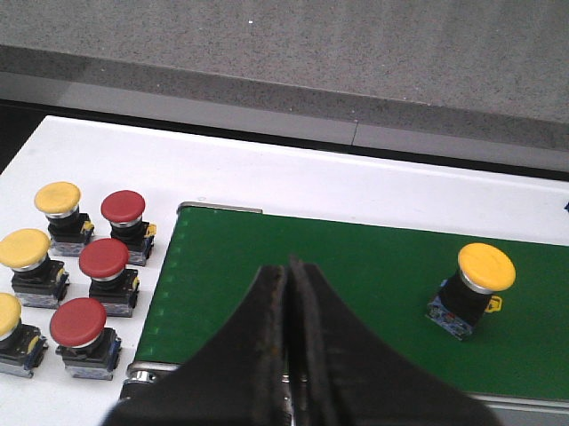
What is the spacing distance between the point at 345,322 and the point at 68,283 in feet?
1.32

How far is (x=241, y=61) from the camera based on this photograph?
55.2 centimetres

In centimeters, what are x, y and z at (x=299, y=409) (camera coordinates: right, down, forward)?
(0.3, 4.5, 9.1)

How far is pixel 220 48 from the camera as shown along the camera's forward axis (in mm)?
570

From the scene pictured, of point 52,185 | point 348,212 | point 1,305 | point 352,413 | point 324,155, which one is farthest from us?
point 324,155

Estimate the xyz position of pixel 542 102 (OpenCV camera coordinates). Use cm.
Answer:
(32.5, -11.5, 55.5)

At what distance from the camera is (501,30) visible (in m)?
0.70

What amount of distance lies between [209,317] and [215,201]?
19.7 cm

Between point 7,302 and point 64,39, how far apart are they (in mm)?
355

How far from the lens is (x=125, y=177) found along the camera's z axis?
1.714 ft

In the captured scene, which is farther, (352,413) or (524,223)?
(524,223)

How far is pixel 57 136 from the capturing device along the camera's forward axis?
562mm

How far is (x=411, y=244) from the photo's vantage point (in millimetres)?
405

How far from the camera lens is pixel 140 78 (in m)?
0.54

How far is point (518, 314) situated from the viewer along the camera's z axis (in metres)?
0.36

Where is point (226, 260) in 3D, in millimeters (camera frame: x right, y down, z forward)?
(-51, 58, 373)

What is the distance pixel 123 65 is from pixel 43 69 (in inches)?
4.21

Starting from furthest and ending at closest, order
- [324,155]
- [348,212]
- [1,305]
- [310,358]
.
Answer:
1. [324,155]
2. [348,212]
3. [1,305]
4. [310,358]

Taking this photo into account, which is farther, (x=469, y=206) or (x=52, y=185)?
(x=469, y=206)

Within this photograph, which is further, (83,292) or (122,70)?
(122,70)

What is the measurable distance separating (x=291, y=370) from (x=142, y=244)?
13.68 inches

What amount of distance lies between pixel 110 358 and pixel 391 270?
0.24m

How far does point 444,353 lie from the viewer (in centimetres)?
33.3
